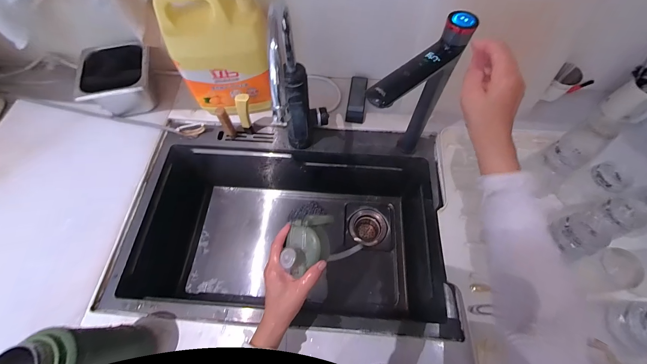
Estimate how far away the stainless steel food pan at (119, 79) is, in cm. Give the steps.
Opposite edges: (73, 93), (154, 93)
Real size ≈ 20.1 cm
Size in pixels = 154 − 73 = 81 px
Focal length ≈ 280 px
Distance = focal length × real size / size in pixels = 280 × 20.1 / 81 = 69.5 cm
